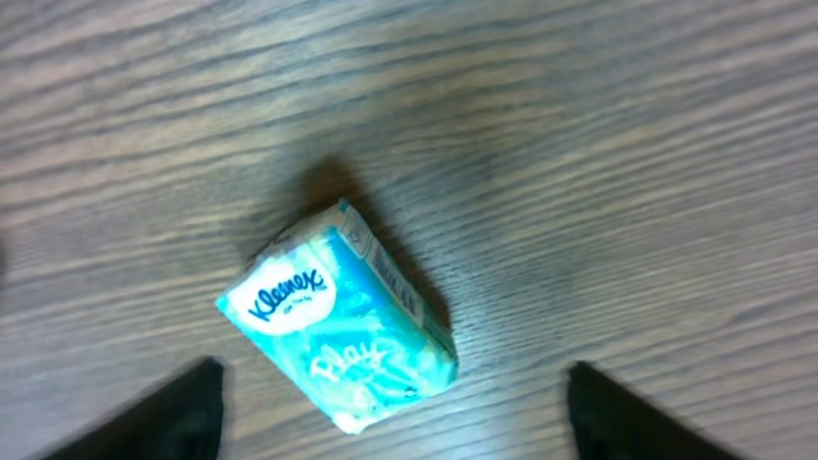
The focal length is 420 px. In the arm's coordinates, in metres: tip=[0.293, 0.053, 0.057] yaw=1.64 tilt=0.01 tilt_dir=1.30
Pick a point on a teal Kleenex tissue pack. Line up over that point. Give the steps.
Teal Kleenex tissue pack: pixel (322, 304)
Going straight down, the gripper lands at: (404, 248)
Offset right in the picture: about -0.025 m
Offset up in the picture: about -0.004 m
Picture right, in the arm's axes = (cos(yaw), sin(yaw)) = (cos(1.64), sin(1.64)) = (-0.069, 0.998)
Picture up, in the arm's axes = (-sin(yaw), cos(yaw)) = (-0.998, -0.069)
Move = offset right * picture right + offset up * picture up = -0.025 * (-0.069, 0.998) + (-0.004) * (-0.998, -0.069) = (0.006, -0.025) m
Goal = tip + move = (0.293, 0.053) + (0.006, -0.025) = (0.299, 0.028) m
Length of the move = sqrt(0.006^2 + (-0.025)^2) = 0.026 m
Lined up before the move (within 0.02 m)? 0.026 >= 0.02, so no
